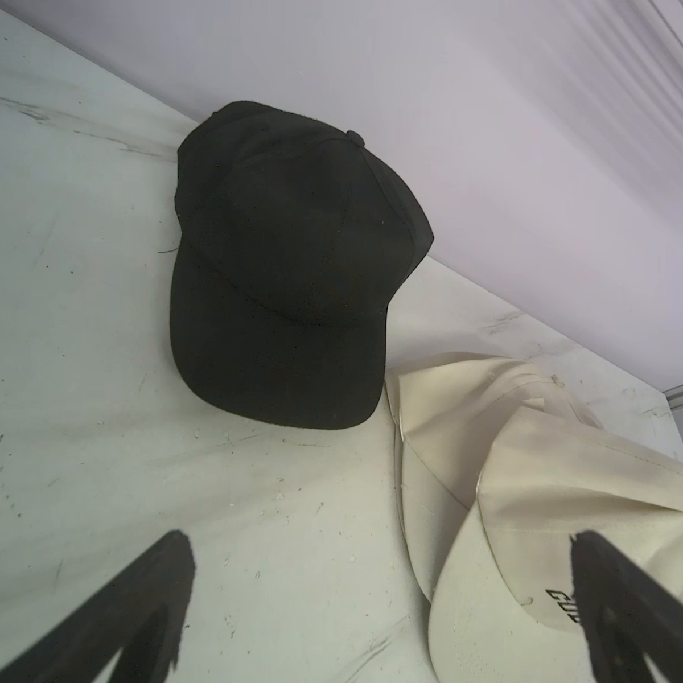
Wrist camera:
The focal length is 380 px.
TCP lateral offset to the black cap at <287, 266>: 70 millimeters to the left.
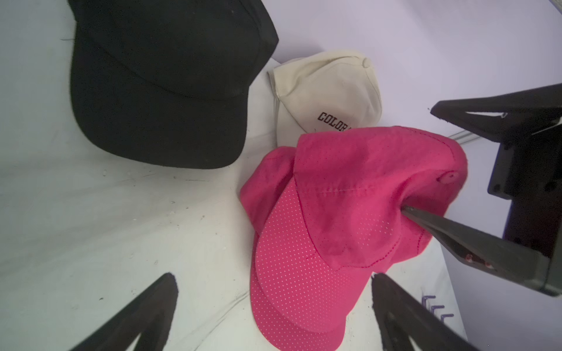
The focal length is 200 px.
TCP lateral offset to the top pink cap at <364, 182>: 79 millimeters to the right.
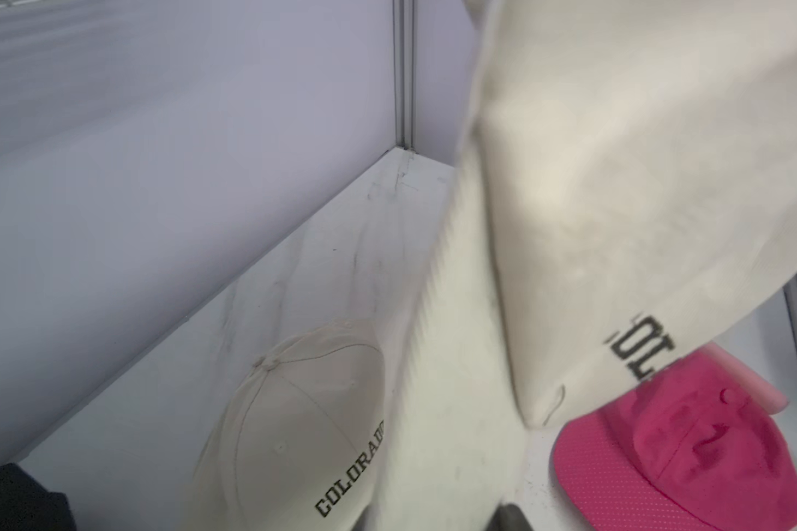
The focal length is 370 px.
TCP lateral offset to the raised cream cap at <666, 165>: 43 millimeters to the right.
